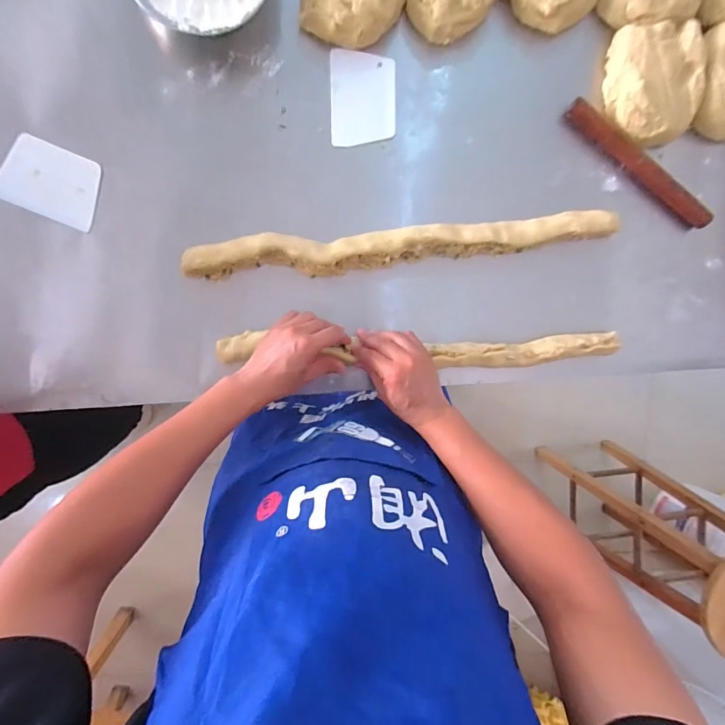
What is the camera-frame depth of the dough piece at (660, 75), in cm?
57.4
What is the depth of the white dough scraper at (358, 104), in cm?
58.1
